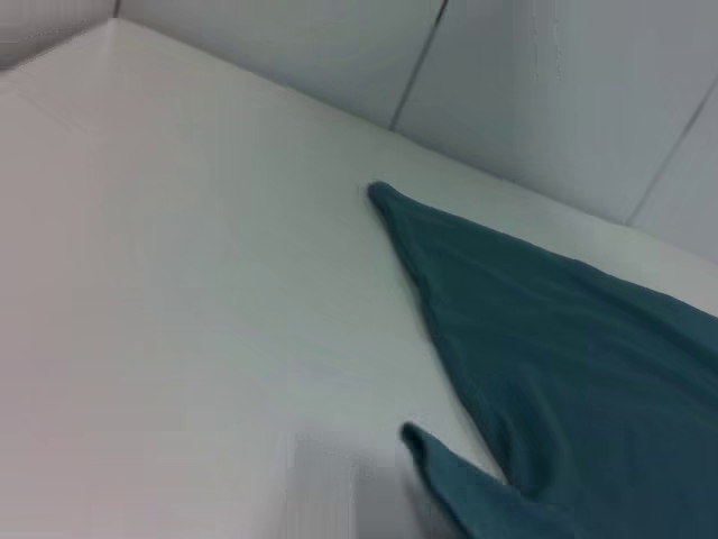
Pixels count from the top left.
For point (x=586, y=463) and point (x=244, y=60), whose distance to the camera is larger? point (x=244, y=60)
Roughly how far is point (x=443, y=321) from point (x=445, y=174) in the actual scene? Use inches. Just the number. 17.9
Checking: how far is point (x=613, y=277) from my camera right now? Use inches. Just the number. 29.0
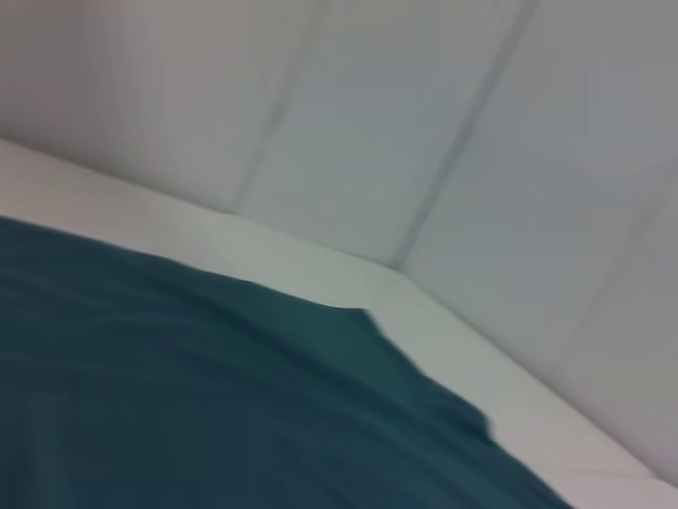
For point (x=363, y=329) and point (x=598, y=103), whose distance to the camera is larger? point (x=598, y=103)
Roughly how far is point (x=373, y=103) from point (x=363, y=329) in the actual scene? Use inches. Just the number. 18.2
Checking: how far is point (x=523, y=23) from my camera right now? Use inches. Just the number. 46.6
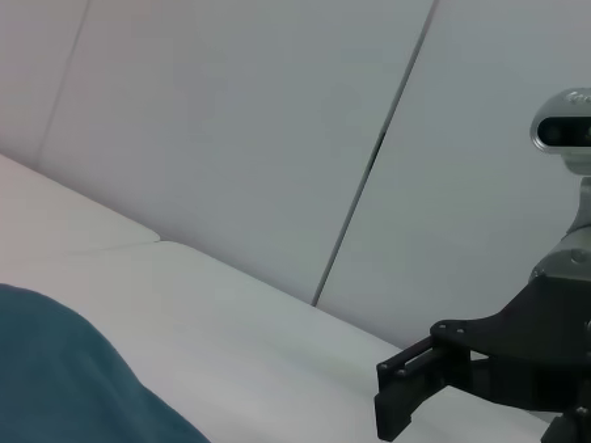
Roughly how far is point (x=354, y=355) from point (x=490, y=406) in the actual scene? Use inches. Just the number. 5.6
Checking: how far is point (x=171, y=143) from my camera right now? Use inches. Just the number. 37.1
